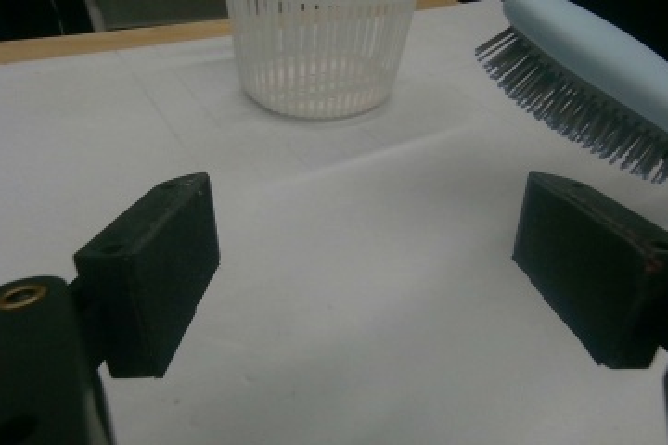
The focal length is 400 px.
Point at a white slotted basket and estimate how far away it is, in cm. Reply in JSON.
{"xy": [318, 47], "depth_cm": 25.8}
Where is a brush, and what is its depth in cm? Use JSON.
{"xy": [579, 75], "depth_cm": 15.6}
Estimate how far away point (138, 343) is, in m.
0.07
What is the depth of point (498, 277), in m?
0.21
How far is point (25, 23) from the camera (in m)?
1.27
